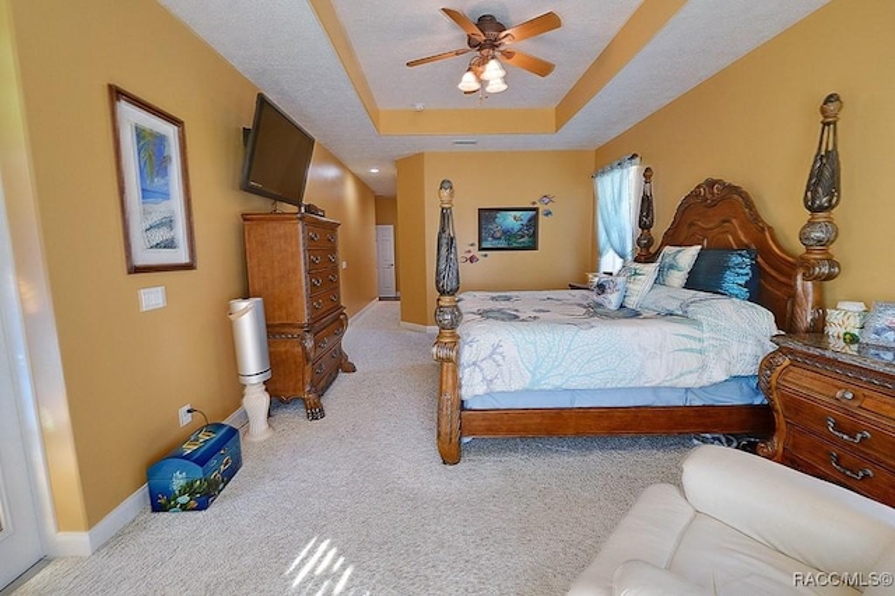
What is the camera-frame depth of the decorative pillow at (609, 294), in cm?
293.0
